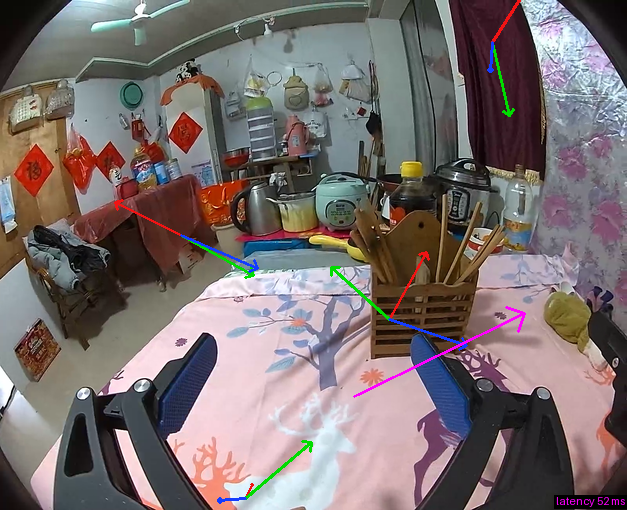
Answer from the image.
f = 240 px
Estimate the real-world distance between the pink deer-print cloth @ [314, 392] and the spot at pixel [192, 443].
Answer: 17 centimeters
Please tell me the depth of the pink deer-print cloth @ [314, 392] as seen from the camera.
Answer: 28 centimeters
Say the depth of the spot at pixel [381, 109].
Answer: 177 centimeters
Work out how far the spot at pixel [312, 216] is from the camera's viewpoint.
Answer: 97 centimeters
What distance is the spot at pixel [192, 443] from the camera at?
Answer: 20 centimeters
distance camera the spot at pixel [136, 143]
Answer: 191 centimeters
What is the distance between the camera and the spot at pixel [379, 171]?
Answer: 211 centimeters
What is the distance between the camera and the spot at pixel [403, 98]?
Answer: 167 centimeters
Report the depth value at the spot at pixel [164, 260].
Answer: 150 centimeters
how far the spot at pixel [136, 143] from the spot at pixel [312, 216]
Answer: 253 centimeters
